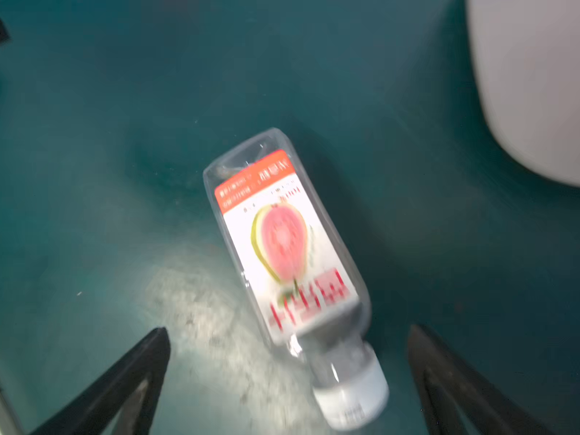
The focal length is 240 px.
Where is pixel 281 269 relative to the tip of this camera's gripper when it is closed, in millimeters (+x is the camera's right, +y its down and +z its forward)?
(0, -18, 36)

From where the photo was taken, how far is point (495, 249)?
0.16 meters

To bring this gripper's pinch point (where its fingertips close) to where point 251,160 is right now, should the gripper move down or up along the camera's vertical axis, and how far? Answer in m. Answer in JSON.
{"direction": "up", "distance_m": 0.077}

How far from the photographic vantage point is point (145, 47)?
0.746 ft

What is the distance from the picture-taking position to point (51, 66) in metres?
0.24

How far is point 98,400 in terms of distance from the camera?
64mm

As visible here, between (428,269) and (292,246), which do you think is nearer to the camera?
(292,246)

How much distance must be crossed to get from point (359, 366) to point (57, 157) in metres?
0.30

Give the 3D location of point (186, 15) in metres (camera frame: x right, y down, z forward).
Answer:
(-0.104, -0.188, 0.225)

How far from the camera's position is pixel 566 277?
15.4 cm

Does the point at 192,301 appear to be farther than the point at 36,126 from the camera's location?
No

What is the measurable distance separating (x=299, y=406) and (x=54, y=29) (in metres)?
0.42

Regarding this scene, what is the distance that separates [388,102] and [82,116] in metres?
0.28

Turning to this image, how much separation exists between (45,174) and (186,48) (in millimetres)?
177

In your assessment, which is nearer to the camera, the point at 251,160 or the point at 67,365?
the point at 251,160

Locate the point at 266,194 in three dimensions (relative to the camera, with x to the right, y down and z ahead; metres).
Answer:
(-0.014, -0.013, 0.142)

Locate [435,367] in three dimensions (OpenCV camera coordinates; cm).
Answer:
(4.6, 4.4, 8.2)

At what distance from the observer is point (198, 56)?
21.6cm

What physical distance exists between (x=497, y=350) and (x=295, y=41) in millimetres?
252

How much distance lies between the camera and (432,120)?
177 mm

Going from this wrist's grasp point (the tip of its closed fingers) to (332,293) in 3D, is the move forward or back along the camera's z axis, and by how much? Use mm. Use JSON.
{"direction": "forward", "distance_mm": 32}

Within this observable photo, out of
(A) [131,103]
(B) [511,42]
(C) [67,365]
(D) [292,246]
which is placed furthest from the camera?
(A) [131,103]

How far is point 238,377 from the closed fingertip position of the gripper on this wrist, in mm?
103

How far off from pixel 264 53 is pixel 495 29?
0.17m

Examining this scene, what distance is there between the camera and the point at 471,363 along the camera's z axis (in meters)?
0.15

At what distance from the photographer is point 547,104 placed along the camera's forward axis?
153 millimetres

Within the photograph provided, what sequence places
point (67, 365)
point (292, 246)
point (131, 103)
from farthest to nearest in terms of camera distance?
1. point (131, 103)
2. point (67, 365)
3. point (292, 246)
